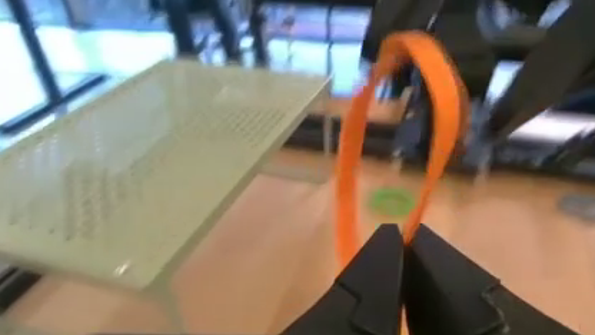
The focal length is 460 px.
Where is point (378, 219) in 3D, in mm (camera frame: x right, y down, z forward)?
(91, 58, 508)

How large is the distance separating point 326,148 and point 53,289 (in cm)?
31.5

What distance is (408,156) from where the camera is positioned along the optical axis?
585mm

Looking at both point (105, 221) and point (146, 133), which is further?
point (146, 133)

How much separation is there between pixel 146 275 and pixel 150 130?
7.22 inches

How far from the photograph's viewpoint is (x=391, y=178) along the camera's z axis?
1.872ft

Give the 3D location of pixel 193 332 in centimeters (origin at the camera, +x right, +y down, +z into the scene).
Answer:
(-8.7, 14.1, 40.9)

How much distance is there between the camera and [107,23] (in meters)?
3.429

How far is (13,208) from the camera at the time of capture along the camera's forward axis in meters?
0.346

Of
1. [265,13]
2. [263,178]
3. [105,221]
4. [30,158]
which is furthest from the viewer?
[265,13]

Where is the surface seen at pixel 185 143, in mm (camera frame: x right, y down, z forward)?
(-93, -20, 407)

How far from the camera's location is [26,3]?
2705 mm

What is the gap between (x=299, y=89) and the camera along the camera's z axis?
19.04 inches

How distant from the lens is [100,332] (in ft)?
1.378

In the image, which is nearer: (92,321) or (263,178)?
(92,321)

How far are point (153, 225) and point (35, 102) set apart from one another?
2783 millimetres

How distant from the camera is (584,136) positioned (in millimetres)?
501

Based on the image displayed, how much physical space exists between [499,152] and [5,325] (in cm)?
54.7

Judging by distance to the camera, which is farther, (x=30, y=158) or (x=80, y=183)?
(x=30, y=158)

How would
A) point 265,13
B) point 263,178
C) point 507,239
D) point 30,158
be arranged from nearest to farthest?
point 30,158 → point 507,239 → point 263,178 → point 265,13

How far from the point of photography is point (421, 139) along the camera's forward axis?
1.932ft

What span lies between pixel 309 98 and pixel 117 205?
209 millimetres

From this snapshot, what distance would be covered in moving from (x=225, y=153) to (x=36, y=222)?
0.137 m
